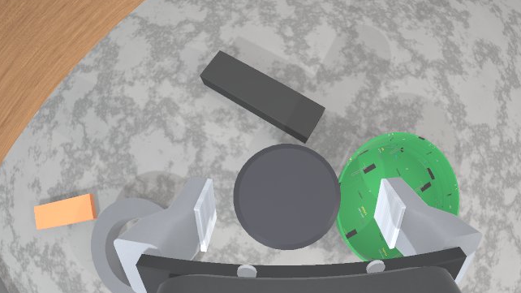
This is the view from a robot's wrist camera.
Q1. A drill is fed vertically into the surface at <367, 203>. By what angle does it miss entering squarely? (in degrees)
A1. 0

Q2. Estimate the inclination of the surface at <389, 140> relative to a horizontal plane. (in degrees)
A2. 84

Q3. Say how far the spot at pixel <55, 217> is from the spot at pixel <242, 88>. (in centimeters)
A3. 28

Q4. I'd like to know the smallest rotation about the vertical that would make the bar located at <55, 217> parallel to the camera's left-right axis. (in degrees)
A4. 16

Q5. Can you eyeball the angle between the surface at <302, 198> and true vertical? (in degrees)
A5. 90

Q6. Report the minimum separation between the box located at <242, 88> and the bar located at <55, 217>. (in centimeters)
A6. 19

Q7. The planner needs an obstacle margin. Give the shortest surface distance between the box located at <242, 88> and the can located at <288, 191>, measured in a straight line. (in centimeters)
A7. 3

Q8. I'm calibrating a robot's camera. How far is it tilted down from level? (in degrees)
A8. 76

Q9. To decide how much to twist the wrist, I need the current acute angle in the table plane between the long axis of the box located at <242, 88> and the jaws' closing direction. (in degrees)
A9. 31

